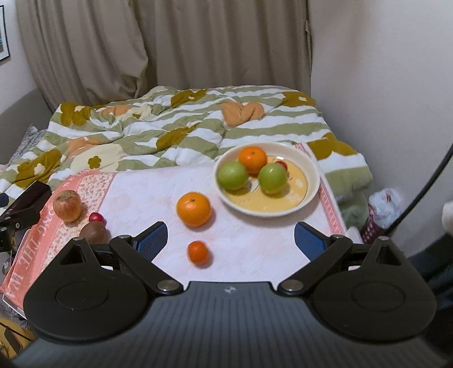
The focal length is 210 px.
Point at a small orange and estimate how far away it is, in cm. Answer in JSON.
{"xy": [198, 252], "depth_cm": 28.2}
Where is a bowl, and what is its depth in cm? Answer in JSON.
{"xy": [311, 181], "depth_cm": 37.8}
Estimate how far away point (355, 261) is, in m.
0.077
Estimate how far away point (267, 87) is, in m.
1.271
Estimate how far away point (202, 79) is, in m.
1.423
